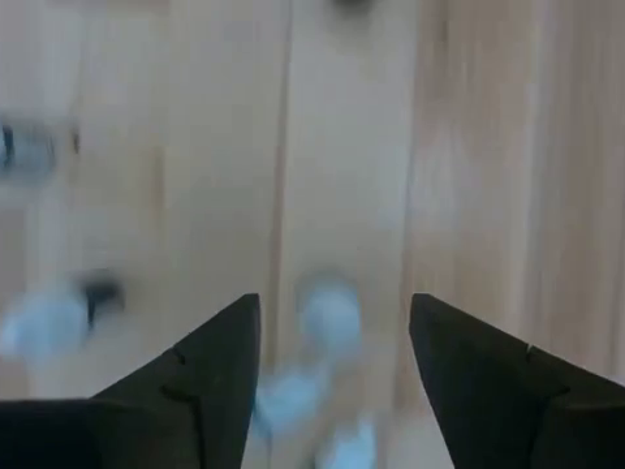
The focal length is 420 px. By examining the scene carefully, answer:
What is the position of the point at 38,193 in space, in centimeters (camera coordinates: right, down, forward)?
(-10.1, -1.5, 15.1)

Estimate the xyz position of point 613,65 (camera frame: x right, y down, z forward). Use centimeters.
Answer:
(10.4, -5.8, 14.8)

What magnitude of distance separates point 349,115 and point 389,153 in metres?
0.019

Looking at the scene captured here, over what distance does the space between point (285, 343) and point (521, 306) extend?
0.279 ft

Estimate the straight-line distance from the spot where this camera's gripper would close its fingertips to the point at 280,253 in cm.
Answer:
4.7

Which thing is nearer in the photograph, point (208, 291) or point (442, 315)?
point (442, 315)

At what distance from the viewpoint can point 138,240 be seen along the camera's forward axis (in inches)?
5.96

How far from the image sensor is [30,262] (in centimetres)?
15.2

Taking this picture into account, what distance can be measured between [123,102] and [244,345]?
110 millimetres

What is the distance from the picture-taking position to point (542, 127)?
5.88 inches

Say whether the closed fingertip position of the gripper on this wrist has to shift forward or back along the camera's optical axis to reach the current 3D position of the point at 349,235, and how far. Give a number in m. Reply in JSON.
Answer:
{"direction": "forward", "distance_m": 0.042}

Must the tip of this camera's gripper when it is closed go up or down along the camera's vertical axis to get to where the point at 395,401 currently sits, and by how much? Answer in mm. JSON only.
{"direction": "down", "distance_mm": 42}

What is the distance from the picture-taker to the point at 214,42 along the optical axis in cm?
14.9

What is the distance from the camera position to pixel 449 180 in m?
0.150

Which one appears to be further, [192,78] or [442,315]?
[192,78]

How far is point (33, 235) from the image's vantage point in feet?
0.497

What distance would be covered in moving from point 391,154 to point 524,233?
0.179ft

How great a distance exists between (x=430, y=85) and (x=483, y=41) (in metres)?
0.024

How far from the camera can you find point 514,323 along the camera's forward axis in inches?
6.00

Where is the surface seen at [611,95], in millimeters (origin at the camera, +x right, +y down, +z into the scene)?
(103, -48, 149)

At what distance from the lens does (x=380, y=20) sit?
148 mm

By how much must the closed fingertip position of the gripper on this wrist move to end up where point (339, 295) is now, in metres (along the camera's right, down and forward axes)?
(0.003, 0.003, 0.043)

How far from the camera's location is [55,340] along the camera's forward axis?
0.383 feet

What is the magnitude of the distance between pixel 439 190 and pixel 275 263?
0.209 ft

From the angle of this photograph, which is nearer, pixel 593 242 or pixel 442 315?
pixel 442 315
